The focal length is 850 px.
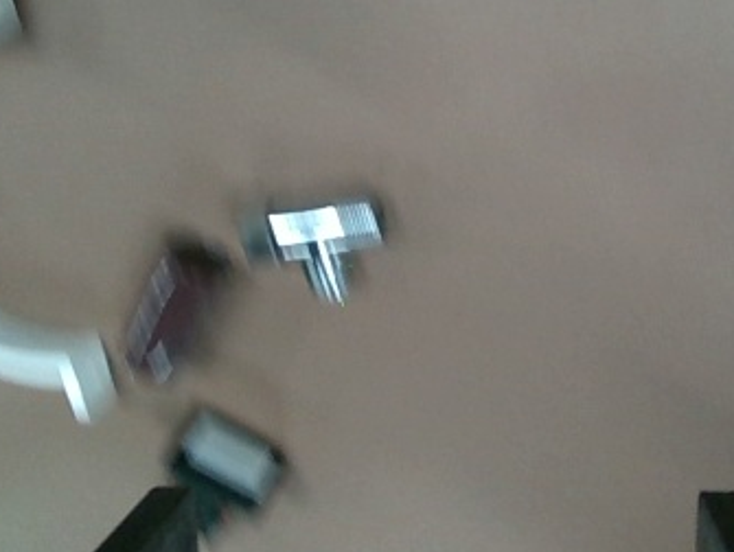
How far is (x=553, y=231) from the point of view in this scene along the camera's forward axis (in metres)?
0.35

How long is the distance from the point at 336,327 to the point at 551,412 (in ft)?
0.35

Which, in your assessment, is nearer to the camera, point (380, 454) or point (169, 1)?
point (169, 1)

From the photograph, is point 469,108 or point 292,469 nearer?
point 469,108

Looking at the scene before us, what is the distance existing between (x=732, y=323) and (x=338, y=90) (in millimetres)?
194

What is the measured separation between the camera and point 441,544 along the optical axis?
1.420 ft

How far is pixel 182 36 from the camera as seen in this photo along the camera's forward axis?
0.36 meters

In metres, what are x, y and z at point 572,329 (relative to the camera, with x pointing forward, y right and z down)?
(0.367, 0.091, 0.024)

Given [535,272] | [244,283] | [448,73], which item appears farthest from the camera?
[244,283]

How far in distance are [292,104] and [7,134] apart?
131mm

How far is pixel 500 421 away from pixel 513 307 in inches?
2.34

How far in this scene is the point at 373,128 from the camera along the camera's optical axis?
35.2cm

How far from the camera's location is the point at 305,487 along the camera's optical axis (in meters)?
0.44

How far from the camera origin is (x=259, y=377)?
1.367ft

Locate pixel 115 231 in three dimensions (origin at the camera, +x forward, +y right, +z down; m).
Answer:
(0.402, -0.111, -0.021)

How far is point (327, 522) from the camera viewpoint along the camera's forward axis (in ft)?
1.46

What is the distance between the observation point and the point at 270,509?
44.8cm

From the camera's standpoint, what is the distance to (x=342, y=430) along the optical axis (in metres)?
0.42

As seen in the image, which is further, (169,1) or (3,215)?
(3,215)

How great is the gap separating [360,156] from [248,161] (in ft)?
0.16

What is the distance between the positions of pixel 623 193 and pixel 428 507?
0.611 ft

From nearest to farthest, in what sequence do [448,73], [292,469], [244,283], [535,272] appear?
[448,73]
[535,272]
[244,283]
[292,469]

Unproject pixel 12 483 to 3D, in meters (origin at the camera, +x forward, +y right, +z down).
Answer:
(0.480, -0.181, 0.106)
